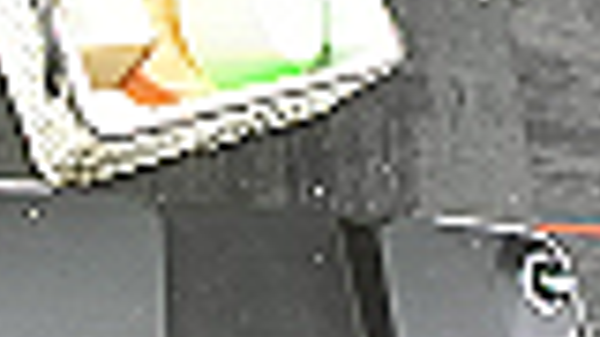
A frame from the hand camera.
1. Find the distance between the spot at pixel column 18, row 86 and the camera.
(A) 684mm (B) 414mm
A
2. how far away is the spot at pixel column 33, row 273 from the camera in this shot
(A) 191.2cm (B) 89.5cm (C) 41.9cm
C
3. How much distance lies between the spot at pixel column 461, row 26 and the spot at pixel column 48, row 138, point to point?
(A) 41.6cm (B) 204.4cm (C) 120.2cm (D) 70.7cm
D
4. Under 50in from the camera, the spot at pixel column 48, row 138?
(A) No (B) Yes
B
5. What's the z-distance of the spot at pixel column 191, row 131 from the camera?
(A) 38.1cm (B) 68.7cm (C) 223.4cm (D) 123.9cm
B
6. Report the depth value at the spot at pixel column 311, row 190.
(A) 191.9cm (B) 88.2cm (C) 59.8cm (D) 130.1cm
B
